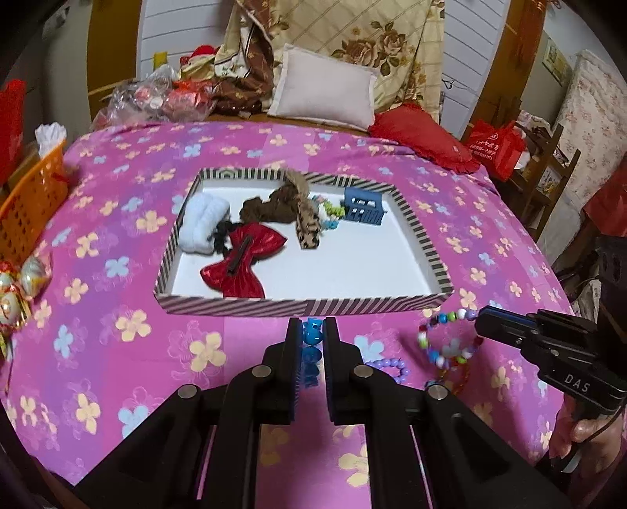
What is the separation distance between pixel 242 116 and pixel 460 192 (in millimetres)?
737

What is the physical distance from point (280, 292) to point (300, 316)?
0.113 feet

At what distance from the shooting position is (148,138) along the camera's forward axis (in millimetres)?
458

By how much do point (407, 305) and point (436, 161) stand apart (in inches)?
23.96

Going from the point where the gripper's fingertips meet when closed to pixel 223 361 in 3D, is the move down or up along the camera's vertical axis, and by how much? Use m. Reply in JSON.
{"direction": "down", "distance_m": 0.055}

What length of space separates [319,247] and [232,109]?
0.699 meters

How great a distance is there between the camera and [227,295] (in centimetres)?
21.9

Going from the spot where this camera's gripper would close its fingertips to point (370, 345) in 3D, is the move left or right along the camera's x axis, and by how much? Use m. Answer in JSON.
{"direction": "right", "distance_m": 0.059}

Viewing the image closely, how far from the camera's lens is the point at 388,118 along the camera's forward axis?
0.758m

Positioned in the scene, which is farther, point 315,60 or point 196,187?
point 315,60

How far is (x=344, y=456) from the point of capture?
158mm

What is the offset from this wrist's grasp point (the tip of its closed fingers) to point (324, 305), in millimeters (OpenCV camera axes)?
(10, 6, 95)

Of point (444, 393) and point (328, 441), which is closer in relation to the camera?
point (444, 393)

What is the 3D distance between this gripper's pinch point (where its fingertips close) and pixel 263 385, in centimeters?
6.0

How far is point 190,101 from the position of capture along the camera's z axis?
59.1 centimetres

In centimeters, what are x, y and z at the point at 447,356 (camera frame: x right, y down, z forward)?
(15.9, 11.0, 23.9)

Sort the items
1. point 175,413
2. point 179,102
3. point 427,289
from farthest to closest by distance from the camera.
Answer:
point 179,102, point 427,289, point 175,413

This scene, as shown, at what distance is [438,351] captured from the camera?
9.52 inches

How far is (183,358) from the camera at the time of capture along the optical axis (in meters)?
0.188

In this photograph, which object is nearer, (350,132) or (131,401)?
(131,401)

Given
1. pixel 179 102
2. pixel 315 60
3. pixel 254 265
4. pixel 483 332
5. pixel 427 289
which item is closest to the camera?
pixel 483 332

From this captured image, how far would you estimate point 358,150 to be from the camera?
499 mm

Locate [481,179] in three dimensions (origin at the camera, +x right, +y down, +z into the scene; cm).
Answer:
(59.1, -29.4, 66.0)

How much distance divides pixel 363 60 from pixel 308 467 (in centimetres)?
122.3

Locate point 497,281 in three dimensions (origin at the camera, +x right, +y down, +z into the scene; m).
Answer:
(0.335, 0.033, 0.347)

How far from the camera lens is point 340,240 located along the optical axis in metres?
0.325

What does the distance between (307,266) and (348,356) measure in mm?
201
